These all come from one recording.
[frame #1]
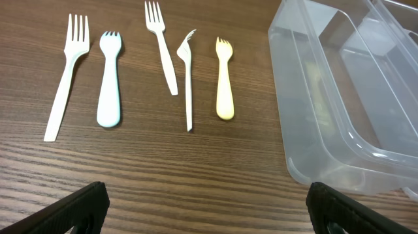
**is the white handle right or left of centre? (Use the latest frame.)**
left

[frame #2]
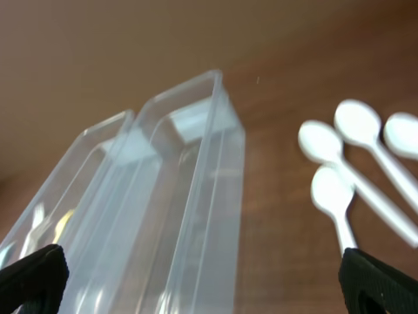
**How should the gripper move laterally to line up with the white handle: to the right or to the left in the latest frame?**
right

